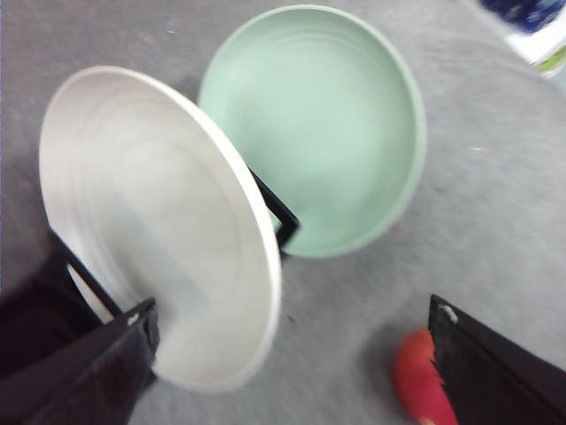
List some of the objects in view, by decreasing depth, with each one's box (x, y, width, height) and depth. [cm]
green plate: [198, 5, 227, 252]; 35.3 cm
red apple: [394, 328, 63, 97]; 31.8 cm
white plate: [40, 66, 240, 325]; 27.6 cm

